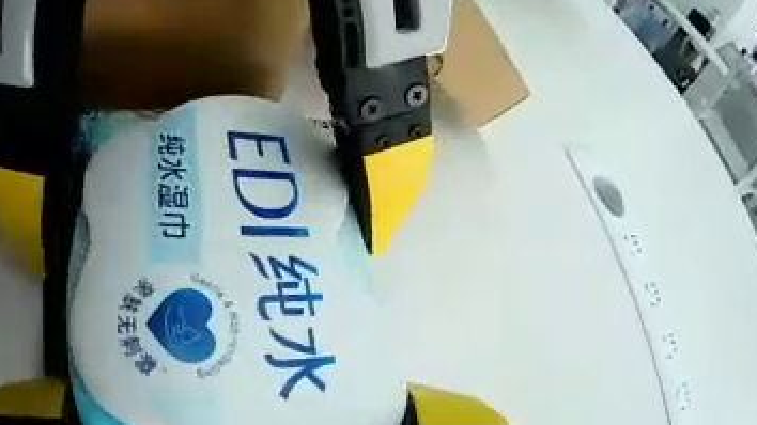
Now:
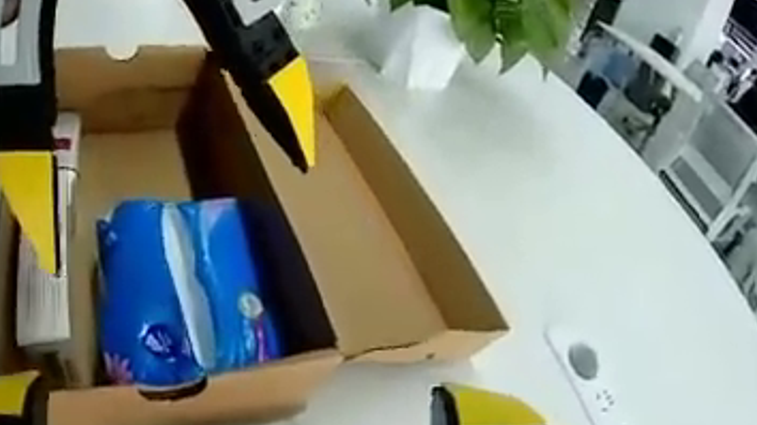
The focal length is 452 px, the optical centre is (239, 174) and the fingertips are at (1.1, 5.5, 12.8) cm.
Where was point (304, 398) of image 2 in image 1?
[279, 65]
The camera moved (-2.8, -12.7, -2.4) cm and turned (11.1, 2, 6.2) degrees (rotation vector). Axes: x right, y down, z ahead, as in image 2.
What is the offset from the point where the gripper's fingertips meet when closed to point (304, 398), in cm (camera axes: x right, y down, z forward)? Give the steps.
Match in image 1: (279, 65)
Lens distortion: too large to triangulate
Depth ~ 21.3 cm
Right of the camera ~ 3.4 cm
Down from the camera ~ 11.6 cm
From the fingertips = (right, down, depth) - fingertips = (3.4, 11.6, 21.3) - (1.1, 5.5, 12.8) = (2.3, 6.1, 8.5) cm
Would the fingertips close on that exact spot? no
